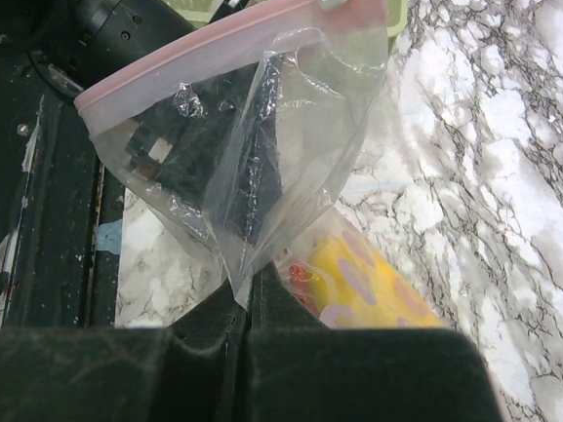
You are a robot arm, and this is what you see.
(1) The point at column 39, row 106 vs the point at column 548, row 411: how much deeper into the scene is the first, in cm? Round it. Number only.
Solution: 12
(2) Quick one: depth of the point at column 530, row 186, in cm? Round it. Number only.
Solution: 33
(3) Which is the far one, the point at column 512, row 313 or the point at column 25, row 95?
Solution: point at column 25, row 95
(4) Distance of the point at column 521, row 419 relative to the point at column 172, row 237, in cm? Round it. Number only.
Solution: 29
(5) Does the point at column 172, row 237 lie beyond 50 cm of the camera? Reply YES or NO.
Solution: NO.
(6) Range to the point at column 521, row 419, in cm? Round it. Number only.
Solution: 26
